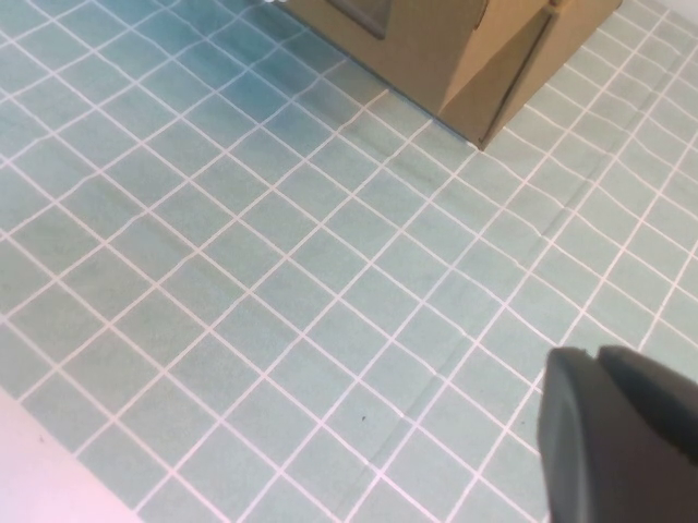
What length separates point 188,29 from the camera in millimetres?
565

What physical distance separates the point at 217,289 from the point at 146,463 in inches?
4.76

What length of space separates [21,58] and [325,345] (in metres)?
0.33

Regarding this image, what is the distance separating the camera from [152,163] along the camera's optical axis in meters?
0.49

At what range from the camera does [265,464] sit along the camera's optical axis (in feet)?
1.29

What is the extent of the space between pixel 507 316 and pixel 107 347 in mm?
274

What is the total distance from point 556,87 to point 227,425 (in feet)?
1.42

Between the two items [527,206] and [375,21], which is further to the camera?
[527,206]

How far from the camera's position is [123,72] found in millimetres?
528

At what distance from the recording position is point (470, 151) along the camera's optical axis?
55.4cm

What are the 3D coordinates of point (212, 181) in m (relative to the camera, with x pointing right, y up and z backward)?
(-0.095, 0.065, -0.490)

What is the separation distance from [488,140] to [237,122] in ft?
0.67

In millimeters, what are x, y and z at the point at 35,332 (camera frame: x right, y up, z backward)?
(-187, -40, -408)

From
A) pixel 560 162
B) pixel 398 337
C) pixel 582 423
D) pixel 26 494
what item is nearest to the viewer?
pixel 582 423

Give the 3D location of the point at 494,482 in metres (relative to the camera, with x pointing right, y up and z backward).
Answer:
(0.096, -0.133, -0.414)

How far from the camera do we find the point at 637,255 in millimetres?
530

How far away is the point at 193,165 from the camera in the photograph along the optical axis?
49.5 cm

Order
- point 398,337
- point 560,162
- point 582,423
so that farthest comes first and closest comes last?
point 560,162 → point 398,337 → point 582,423

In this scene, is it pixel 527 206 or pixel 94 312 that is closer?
pixel 94 312

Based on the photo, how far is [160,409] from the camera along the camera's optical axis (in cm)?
39.8

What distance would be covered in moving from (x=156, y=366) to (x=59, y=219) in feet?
0.42

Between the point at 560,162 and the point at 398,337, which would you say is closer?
the point at 398,337

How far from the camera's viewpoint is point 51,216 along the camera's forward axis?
0.45m
